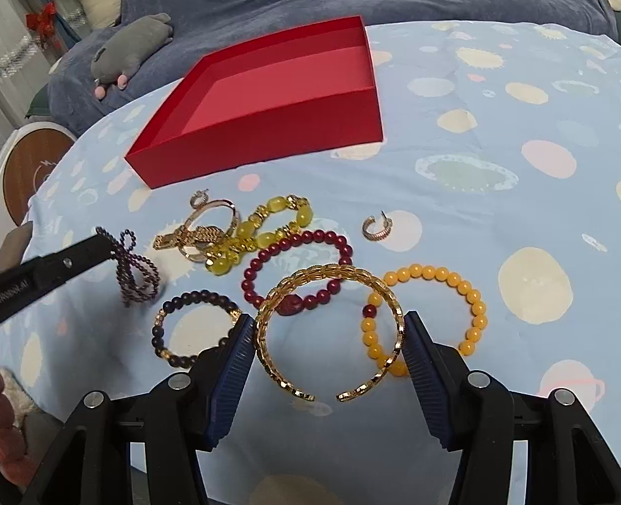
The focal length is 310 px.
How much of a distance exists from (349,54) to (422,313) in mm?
348

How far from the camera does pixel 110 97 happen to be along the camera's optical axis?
92.0 cm

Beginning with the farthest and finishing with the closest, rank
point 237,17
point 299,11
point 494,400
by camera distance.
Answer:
point 237,17, point 299,11, point 494,400

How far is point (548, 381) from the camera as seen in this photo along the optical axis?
0.108 meters

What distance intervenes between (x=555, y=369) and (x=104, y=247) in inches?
10.54

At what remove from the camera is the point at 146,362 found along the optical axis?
0.593 ft

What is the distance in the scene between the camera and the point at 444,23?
0.366 metres

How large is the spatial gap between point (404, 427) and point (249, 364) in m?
0.078

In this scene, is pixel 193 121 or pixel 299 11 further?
pixel 299 11

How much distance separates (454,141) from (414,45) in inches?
8.93

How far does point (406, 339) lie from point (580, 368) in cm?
10.4

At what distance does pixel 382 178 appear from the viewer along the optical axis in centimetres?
20.9

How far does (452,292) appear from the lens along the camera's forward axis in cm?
15.2

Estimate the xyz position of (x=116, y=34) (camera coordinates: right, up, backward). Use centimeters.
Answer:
(-83.5, 89.5, -86.2)

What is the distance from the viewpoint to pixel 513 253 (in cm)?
15.1

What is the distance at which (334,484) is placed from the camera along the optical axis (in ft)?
0.379

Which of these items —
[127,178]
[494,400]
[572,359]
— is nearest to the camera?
[494,400]

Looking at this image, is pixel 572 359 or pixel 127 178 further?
pixel 127 178

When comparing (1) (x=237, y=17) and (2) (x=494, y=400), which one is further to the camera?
(1) (x=237, y=17)

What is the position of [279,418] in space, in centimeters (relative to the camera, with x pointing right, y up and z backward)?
(-1.7, -8.4, -14.2)

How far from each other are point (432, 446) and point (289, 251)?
5.51 inches

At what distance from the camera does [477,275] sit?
152 millimetres

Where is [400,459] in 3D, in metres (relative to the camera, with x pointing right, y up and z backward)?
(0.039, -0.095, -0.114)
